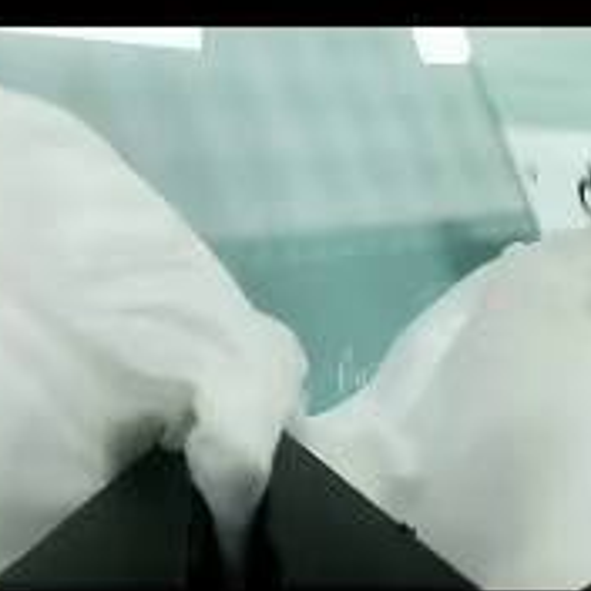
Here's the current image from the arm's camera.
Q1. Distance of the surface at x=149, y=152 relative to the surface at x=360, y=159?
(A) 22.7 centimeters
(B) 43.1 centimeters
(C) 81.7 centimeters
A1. A

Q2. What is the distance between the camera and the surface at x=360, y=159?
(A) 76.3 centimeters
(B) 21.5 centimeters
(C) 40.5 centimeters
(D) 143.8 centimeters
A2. A

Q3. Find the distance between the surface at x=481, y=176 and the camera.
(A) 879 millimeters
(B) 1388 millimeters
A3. A

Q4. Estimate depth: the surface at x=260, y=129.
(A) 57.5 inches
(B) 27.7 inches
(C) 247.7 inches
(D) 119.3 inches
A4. B

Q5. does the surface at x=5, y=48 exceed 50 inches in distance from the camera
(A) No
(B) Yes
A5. A

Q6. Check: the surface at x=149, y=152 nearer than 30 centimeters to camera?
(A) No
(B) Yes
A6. A

